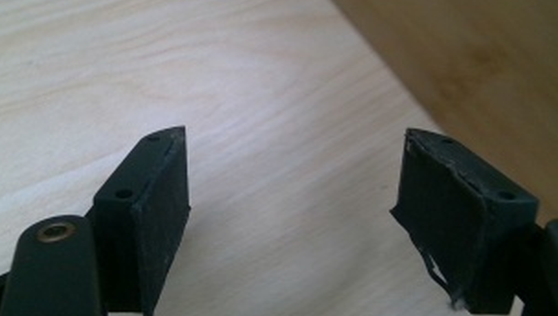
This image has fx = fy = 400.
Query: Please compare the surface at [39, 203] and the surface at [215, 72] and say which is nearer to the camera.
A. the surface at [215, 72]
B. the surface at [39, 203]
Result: B
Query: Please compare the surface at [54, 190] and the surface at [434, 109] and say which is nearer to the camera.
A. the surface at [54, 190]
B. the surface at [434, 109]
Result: A
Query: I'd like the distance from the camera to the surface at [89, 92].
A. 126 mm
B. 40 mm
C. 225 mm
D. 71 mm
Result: A
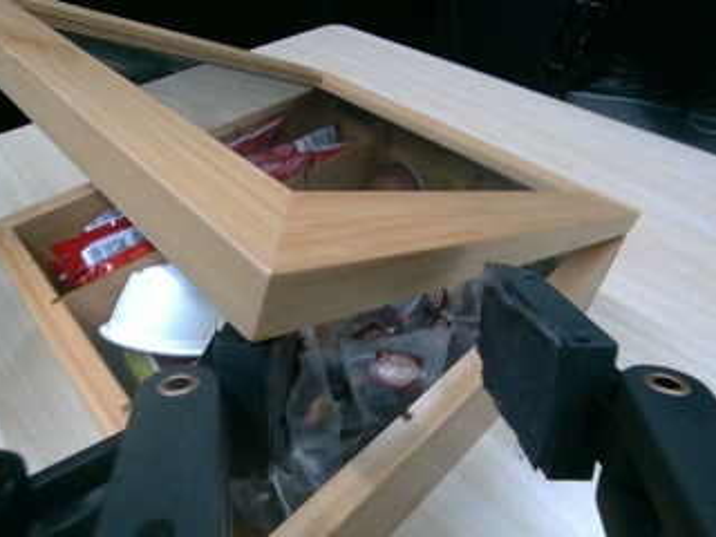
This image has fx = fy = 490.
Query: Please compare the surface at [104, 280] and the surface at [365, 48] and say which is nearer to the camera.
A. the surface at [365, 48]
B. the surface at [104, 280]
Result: B
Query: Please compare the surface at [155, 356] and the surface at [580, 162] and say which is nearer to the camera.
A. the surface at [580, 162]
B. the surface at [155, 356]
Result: B
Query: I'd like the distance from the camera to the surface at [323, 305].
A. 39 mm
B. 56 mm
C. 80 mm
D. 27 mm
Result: C
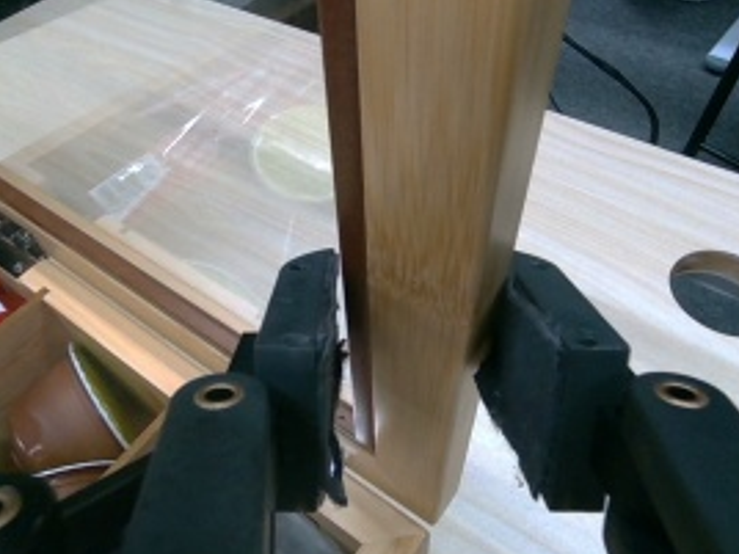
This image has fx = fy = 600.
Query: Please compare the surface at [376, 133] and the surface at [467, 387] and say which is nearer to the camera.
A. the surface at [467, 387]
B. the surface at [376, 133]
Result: B
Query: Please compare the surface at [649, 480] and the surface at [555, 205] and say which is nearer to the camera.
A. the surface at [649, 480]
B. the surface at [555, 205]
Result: A
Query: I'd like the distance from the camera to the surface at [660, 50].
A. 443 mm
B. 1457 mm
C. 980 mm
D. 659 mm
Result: B
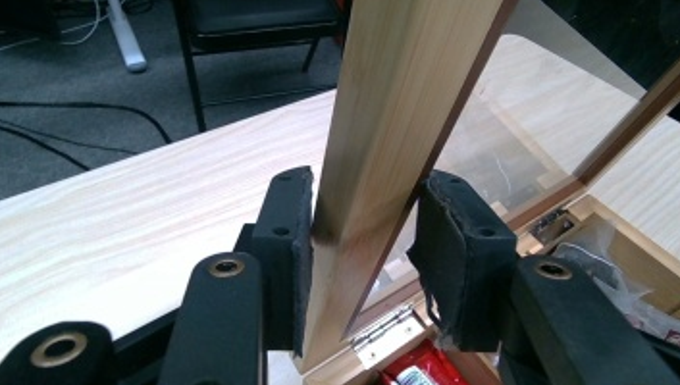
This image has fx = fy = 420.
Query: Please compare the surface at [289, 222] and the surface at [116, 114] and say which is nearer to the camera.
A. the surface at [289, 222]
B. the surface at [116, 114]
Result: A
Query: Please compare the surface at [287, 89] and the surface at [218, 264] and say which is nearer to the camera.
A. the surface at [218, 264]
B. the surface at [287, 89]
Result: A
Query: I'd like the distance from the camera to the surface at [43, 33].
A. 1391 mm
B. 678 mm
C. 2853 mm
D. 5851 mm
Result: A
